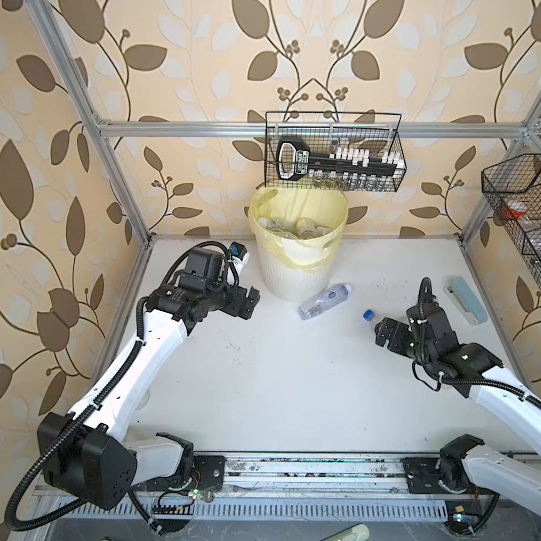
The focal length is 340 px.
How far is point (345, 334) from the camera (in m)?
0.982
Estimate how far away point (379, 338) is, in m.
0.751
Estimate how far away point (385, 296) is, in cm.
105.9
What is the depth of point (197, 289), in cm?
58.8
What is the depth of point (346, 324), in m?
0.989
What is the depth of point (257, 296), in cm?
71.6
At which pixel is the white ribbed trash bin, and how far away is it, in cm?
(294, 271), 89.5 cm
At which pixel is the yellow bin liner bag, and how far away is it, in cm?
(302, 228), 98.7 cm
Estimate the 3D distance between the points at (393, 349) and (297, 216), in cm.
51.8
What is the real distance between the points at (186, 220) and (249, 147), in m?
0.378
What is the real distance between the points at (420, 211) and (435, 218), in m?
0.073
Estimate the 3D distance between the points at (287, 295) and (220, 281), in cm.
38.5
